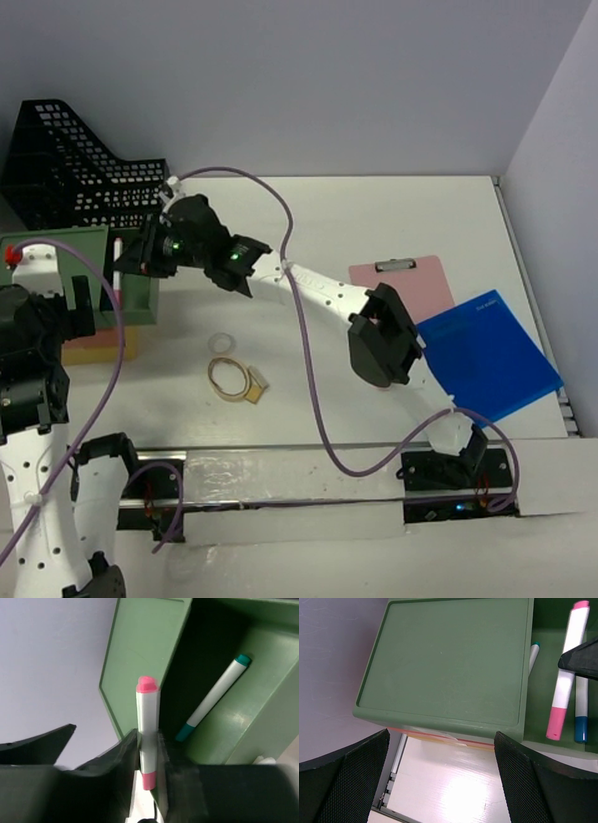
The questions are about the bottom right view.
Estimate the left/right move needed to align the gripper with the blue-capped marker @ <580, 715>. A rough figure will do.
17 cm right.
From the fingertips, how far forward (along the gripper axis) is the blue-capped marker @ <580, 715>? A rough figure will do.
Approximately 6 cm.
